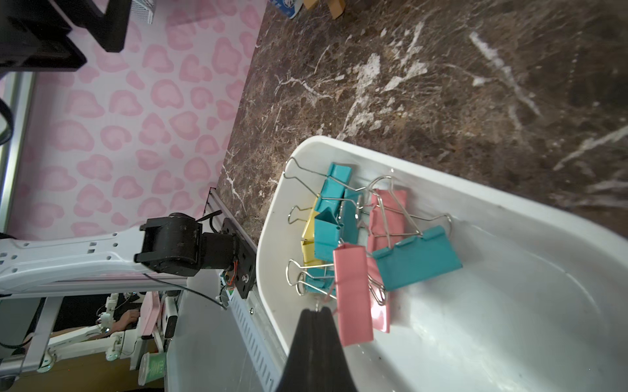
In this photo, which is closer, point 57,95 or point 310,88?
point 310,88

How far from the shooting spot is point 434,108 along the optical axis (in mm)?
188

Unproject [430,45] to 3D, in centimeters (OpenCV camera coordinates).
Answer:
(10.9, -12.9, 20.2)

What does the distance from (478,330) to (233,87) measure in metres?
0.72

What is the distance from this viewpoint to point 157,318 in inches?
30.30

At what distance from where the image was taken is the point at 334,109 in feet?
0.96

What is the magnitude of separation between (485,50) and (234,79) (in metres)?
0.64

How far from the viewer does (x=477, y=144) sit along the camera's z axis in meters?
0.16

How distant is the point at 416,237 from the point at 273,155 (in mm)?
304

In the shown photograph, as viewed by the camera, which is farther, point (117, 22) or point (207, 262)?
point (207, 262)

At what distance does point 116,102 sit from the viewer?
1.731 ft

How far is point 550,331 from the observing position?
0.12 meters

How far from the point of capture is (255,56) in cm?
59.9

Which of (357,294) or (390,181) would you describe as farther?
(390,181)

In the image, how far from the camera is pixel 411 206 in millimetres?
185

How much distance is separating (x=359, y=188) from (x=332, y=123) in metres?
0.11

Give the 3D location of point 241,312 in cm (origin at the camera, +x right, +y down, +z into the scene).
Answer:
(-12.3, 18.9, 38.4)

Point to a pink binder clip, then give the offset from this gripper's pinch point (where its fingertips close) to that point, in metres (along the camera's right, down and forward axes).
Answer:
[354, 296], offset (0.025, 0.005, 0.036)
